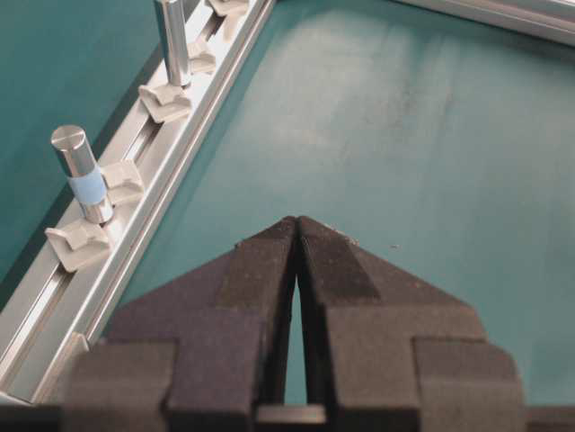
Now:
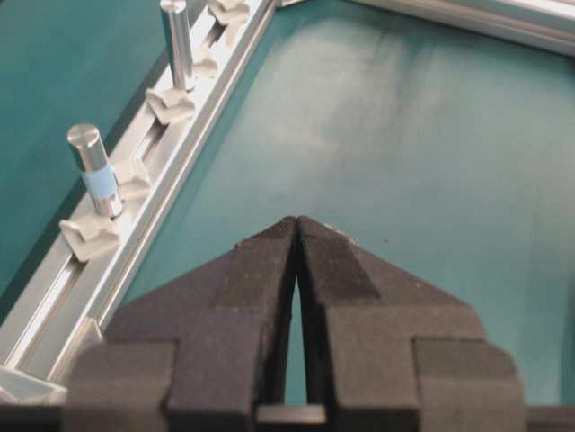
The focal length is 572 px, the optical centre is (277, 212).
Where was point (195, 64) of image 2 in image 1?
[191, 58]
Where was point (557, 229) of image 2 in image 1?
[574, 234]
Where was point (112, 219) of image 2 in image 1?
[102, 225]
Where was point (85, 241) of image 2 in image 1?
[73, 250]
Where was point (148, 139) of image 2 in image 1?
[141, 139]
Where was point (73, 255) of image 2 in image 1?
[60, 264]
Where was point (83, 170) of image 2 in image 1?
[69, 175]
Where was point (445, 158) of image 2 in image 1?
[455, 158]
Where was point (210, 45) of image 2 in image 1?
[207, 38]
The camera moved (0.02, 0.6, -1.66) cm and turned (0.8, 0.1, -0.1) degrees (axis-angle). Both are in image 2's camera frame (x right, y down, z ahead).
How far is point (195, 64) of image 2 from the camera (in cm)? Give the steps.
In image 1: (191, 58)
Lens distortion: small
With the camera's turn undone = (191, 58) rotated by (-0.8, -0.1, 0.1) degrees = (191, 66)
Shift in x = 191 - 195 = -4 px, too small to triangulate
Depth: about 30.9 cm
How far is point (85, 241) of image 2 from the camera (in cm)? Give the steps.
In image 1: (73, 250)
Lens distortion: small
With the camera's turn undone = (73, 250) rotated by (-0.8, -0.1, 0.1) degrees = (72, 258)
Shift in y = 258 - 241 = 17 px
Pixels from centre = 258 - 212 = 46 px
Depth = (focal length * move down - pixels from centre * move ahead) / shift = (572 * 0.6 - 46 * (-1.66)) / 17 = (343.2 - (-76.36)) / 17 = 419.56 / 17 = 24.7 cm
